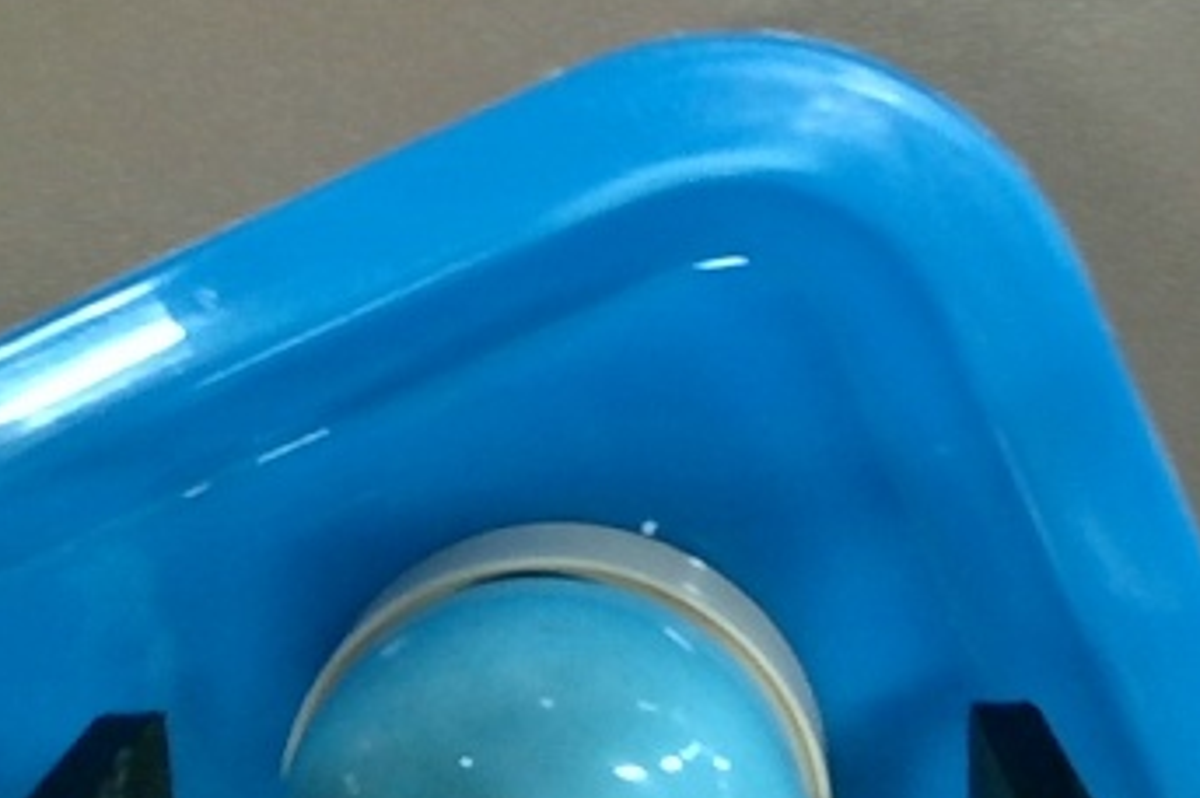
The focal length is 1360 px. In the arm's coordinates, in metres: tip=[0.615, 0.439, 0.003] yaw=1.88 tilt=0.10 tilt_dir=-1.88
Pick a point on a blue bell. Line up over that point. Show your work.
Blue bell: pixel (551, 792)
Going straight down, the gripper lands at: (570, 733)
Offset right in the picture ≈ 0.004 m
Offset up in the picture ≈ 0.010 m, ignoring height (the point only appears below the landing spot because of the viewpoint)
Picture right, in the arm's axes = (cos(yaw), sin(yaw)) = (cos(1.88), sin(1.88)) = (-0.304, 0.953)
Picture up, in the arm's axes = (-sin(yaw), cos(yaw)) = (-0.953, -0.304)
Move = offset right × picture right + offset up × picture up = 0.004 × (-0.304, 0.953) + 0.010 × (-0.953, -0.304) = (-0.011, 0.001) m
Goal = tip + move = (0.615, 0.439) + (-0.011, 0.001) = (0.604, 0.440) m
Length of the move = √((-0.011)² + 0.001²) = 0.011 m
Lined up before the move (within 0.02 m)? 0.011 < 0.02, so yes
